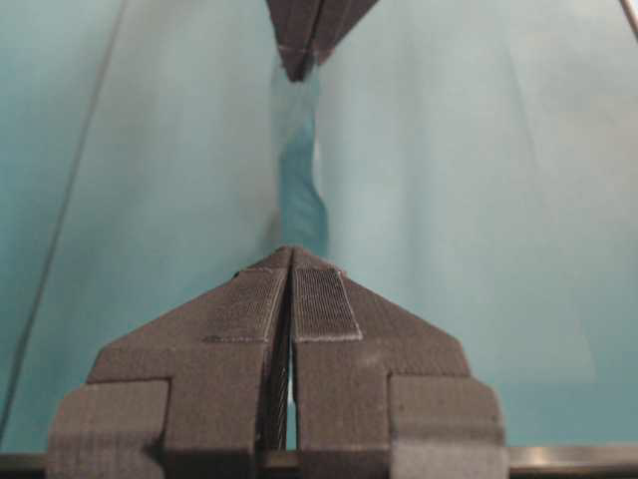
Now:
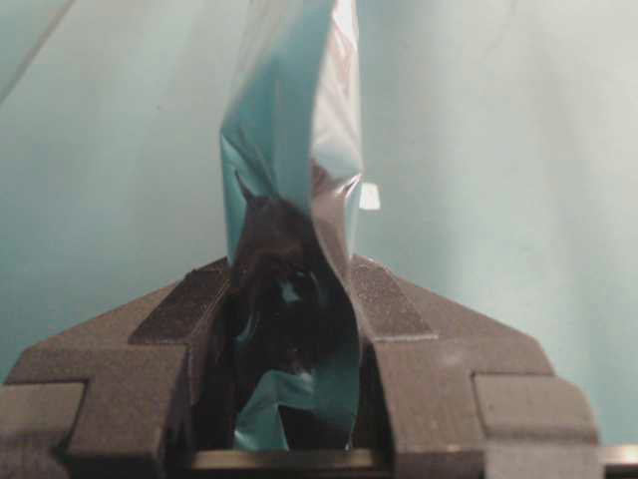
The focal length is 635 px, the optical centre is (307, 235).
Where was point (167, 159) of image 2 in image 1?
[224, 179]
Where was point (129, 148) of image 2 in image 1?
[205, 175]
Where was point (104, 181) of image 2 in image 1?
[197, 193]
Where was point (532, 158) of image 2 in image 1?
[404, 162]
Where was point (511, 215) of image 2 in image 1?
[389, 193]
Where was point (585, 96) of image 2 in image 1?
[439, 121]
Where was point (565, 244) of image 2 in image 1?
[414, 206]
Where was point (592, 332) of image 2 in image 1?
[420, 247]
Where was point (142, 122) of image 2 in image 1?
[209, 161]
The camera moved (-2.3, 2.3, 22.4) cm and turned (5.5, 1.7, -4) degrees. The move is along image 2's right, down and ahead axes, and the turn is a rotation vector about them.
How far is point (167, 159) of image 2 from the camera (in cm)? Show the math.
In image 1: (224, 179)
Lens distortion: small
Corrected for the turn = (224, 179) rotated by (-5.5, -1.7, 4) degrees = (207, 234)
Shift in y = 234 - 159 = 75 px
Pixels from centre = 234 - 235 = -1 px
Depth = (focal length * move down - pixels from centre * move ahead) / shift = (635 * 2.3 - (-1) * 22.4) / 75 = (1460.5 - (-22.4)) / 75 = 1482.9 / 75 = 19.8 cm
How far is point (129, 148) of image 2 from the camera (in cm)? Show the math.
In image 1: (205, 175)
Lens distortion: small
Corrected for the turn = (205, 175) rotated by (-5.5, -1.7, 4) degrees = (188, 228)
Shift in y = 228 - 148 = 80 px
Pixels from centre = 228 - 235 = -7 px
Depth = (focal length * move down - pixels from centre * move ahead) / shift = (635 * 2.3 - (-7) * 22.4) / 80 = (1460.5 - (-156.8)) / 80 = 1617.3 / 80 = 20.2 cm
